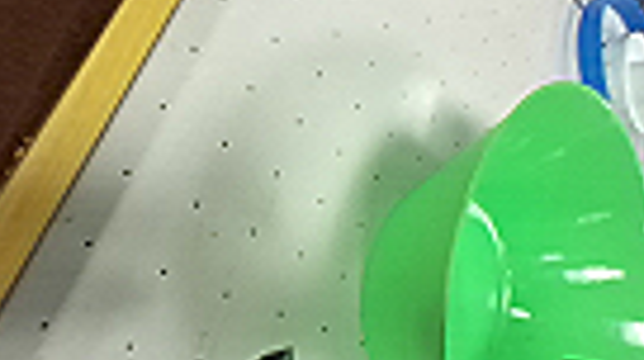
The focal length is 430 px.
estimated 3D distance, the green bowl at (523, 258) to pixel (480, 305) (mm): 41
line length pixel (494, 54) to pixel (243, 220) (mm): 214
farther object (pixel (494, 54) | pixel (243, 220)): pixel (494, 54)
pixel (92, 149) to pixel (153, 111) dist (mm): 29
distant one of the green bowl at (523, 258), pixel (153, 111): green bowl at (523, 258)
